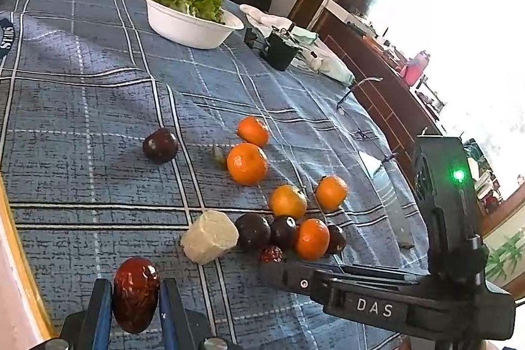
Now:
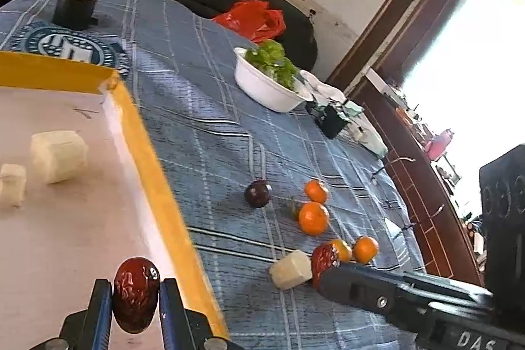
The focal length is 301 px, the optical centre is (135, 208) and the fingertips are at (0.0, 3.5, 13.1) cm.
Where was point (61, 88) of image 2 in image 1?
out of view
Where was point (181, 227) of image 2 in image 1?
[2, 211]
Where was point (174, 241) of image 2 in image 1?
[6, 229]
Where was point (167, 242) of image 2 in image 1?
[4, 227]
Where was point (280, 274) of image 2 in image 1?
[191, 244]
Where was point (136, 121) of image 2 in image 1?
out of view
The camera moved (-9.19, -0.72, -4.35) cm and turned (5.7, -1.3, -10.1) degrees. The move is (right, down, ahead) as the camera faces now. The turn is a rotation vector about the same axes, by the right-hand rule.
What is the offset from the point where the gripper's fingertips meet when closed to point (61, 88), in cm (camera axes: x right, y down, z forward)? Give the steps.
Same point in image 1: out of view, so can't triangulate
Depth ≈ 27.0 cm
Right of the camera ≈ -7.3 cm
Down from the camera ≈ -11.7 cm
From the fingertips = (right, down, depth) − fingertips = (-7.3, -11.7, 27.0) − (0.0, 3.5, 13.1) = (-7.3, -15.2, 13.9) cm
Between the fingers? no
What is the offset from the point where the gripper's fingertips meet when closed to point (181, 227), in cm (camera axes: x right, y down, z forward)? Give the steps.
Same point in image 1: (2, 211)
Lens distortion: small
Without the rotation = (2, 211) rotated by (-5.7, 1.3, 10.1) degrees = (9, 218)
Shift in x = 9 − 181 = -172 px
Pixels from centre = 9 − 135 = -126 px
Depth = (focal length × move right − pixels from centre × move ahead) ÷ shift = (301 × (-9.19) − (-126) × (-4.35)) ÷ (-172) = (-2766.19 − 548.1) ÷ (-172) = -3314.29 ÷ (-172) = 19.3 cm
Right of the camera = (x − centre x) × depth ÷ focal length = (181 − 135) × 19.3 ÷ 301 = 2.9 cm
Down from the camera = (y − centre y) × depth ÷ focal length = (227 − 208) × 19.3 ÷ 301 = 1.2 cm
From the fingertips = (right, down, depth) − fingertips = (2.9, 1.2, 19.3) − (0.0, 3.5, 13.1) = (2.9, -2.3, 6.2) cm
Between the fingers? no
